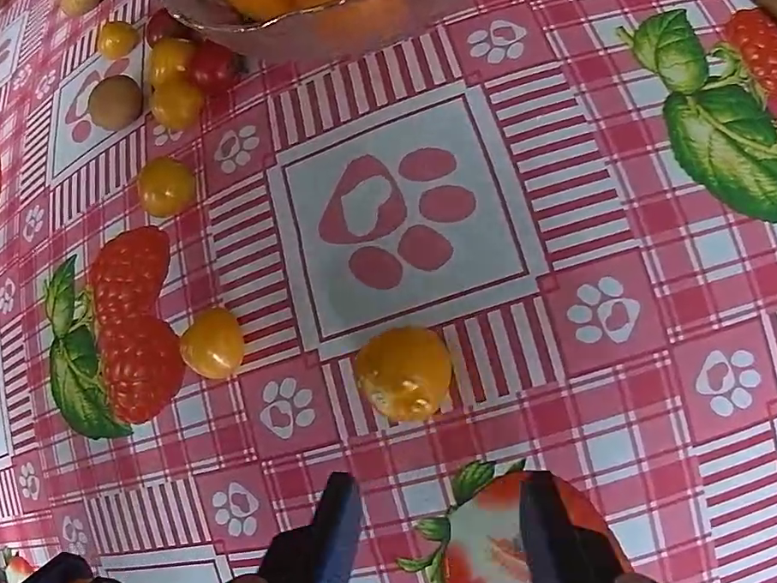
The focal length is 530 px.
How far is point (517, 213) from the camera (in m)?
0.146
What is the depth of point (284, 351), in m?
0.161
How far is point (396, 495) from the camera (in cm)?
15.1
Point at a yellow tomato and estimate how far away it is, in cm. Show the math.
Pixel: (405, 363)
Edge pixels: (355, 378), (451, 369)
Size in pixels = √((451 - 355)² + (378 - 369)²) = 96 px
True size ≈ 2.6 cm
Distance from the camera = focal length · true size / size in pixels = 530 · 2.6 / 96 = 14.4 cm
